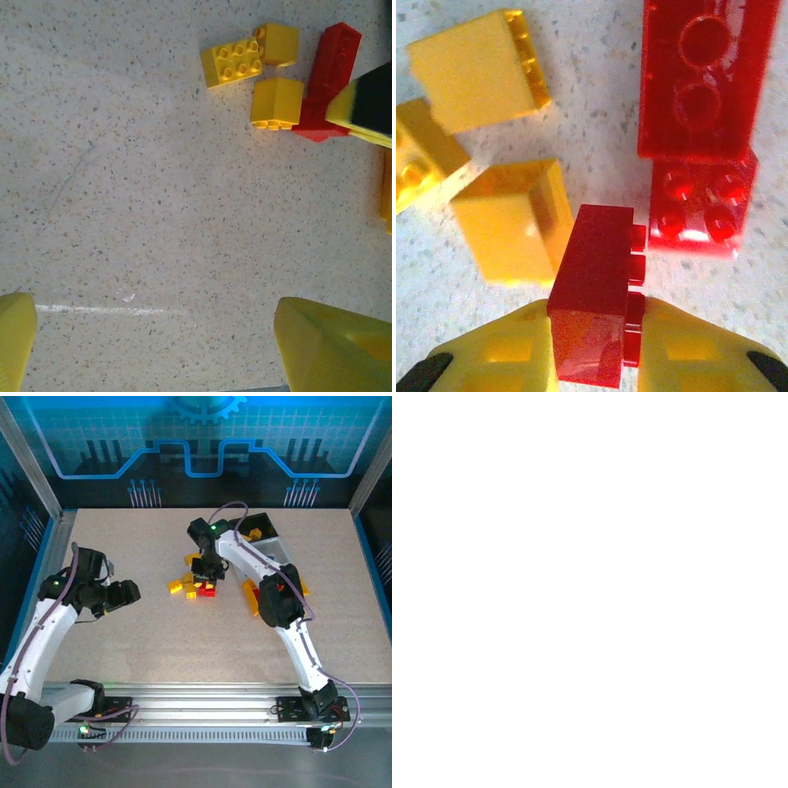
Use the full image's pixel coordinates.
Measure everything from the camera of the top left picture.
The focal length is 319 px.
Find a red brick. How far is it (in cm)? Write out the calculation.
Pixel: (326, 82)
Endpoints: (316, 141), (352, 28)
Size in pixels = √((352 - 316)² + (141 - 28)²) = 119 px
Real size ≈ 11.4 cm
Depth = focal length × real size / size in pixels = 319 × 11.4 / 119 = 30.6 cm
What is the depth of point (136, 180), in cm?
27.4
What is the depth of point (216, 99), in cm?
29.3
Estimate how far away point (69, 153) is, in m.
0.250
